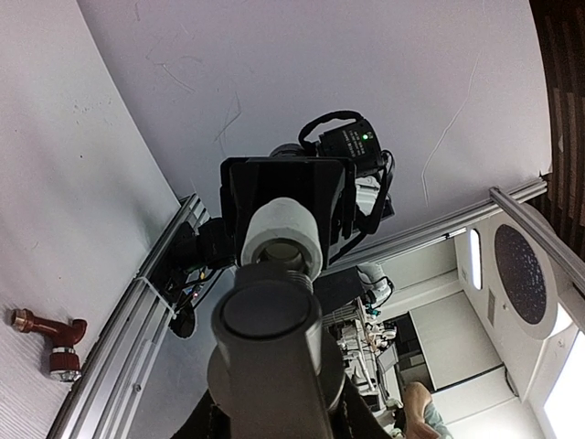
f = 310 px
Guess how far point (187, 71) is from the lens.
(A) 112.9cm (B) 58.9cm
B
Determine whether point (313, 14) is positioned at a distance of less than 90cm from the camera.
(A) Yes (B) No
A
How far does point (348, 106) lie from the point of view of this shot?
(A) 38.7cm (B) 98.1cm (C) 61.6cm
C
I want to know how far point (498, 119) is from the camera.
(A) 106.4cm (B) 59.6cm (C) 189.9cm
B
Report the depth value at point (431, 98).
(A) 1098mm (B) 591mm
B
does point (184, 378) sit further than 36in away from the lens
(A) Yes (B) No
B
